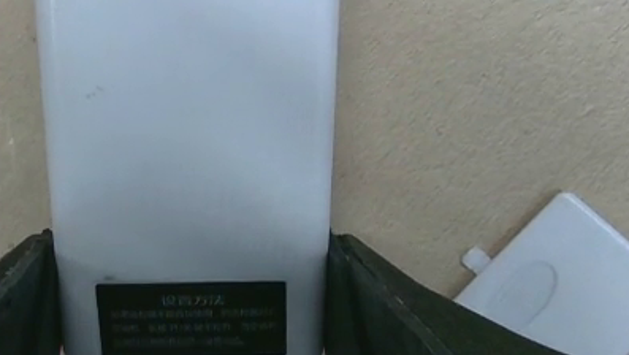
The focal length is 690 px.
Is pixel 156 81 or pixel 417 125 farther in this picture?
pixel 417 125

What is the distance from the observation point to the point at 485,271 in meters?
0.159

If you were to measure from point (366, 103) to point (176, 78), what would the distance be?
1.91 inches

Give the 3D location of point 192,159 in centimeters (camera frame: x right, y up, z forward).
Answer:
(-2.2, 0.3, 12.3)

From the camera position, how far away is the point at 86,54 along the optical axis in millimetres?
113

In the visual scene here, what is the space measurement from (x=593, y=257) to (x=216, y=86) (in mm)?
91

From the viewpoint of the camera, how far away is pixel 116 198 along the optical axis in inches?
4.86

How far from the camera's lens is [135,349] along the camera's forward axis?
13.5cm

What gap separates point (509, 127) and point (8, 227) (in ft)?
0.373

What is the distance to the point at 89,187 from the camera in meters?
0.122

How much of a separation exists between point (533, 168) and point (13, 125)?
0.115 meters

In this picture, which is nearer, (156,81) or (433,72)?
(156,81)

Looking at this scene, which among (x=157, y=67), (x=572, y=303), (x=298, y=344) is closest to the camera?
(x=157, y=67)

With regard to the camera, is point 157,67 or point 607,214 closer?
point 157,67

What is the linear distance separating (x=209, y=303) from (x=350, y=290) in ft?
0.098

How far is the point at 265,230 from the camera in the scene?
0.429 ft

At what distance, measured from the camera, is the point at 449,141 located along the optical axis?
0.155 meters

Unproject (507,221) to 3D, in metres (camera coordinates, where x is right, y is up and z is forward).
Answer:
(0.041, -0.009, 0.160)

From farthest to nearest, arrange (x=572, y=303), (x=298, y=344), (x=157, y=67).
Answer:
(x=572, y=303)
(x=298, y=344)
(x=157, y=67)

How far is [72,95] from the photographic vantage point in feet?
0.379

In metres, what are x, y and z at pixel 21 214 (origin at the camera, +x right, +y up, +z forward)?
(-0.067, -0.009, 0.151)

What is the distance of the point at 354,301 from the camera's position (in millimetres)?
119

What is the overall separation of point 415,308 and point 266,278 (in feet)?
0.133
